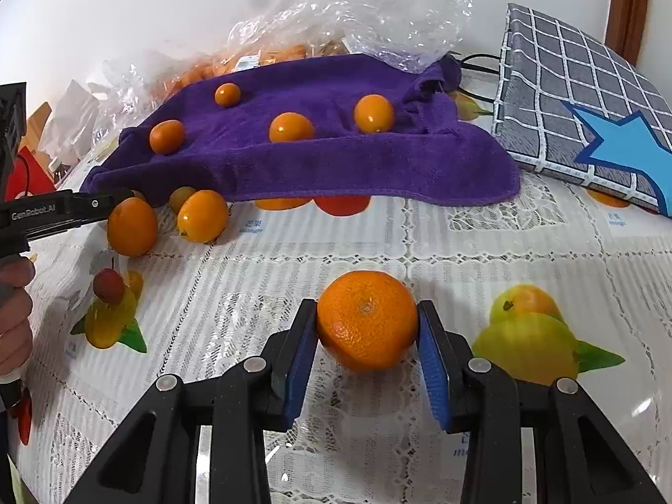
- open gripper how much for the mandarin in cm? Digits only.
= 3.6
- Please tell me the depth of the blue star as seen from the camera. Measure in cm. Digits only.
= 19.6
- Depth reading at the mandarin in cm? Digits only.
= 9.9
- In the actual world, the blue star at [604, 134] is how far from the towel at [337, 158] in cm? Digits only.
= 23.5
